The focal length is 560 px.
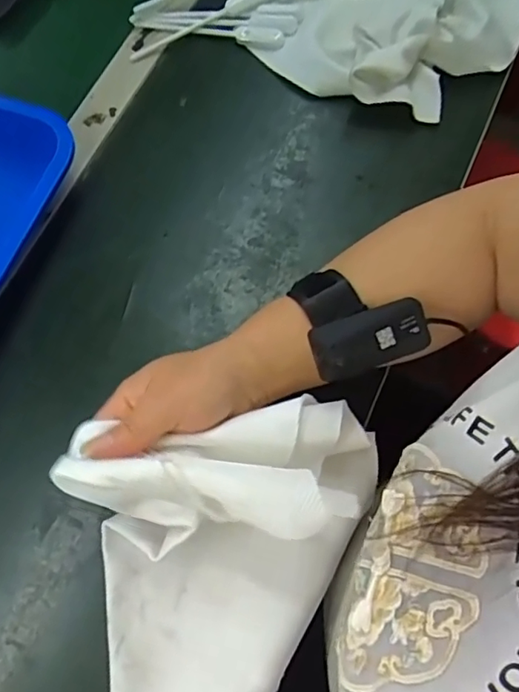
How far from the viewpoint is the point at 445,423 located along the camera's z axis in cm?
32.2

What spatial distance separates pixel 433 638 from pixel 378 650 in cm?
3.0

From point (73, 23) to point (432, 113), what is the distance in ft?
1.184

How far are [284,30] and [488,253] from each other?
0.981 feet

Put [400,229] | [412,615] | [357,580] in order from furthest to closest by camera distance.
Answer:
[400,229]
[357,580]
[412,615]

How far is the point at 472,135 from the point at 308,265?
0.630 ft

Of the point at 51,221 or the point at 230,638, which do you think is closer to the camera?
the point at 230,638

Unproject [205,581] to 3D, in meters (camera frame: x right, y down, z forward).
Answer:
(-0.036, 0.154, 0.369)

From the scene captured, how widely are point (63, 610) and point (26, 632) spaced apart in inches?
1.01

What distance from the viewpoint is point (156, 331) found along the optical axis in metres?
0.439

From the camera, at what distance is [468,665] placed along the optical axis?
0.262 m

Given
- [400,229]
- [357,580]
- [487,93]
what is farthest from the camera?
[487,93]

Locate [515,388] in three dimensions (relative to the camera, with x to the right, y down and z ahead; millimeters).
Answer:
(129, 21, 291)

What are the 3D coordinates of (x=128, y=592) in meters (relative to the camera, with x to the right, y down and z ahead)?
(-0.085, 0.159, 0.361)

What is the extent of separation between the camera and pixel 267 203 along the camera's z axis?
0.460m

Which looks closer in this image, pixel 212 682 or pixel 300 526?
pixel 300 526

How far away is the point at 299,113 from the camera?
487 millimetres

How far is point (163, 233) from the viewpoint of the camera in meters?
0.449

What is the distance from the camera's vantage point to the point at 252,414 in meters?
0.342

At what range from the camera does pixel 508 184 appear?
1.238 feet

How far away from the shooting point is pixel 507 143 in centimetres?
128.1

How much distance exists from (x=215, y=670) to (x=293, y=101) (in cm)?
44.5

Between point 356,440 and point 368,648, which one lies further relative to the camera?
point 356,440
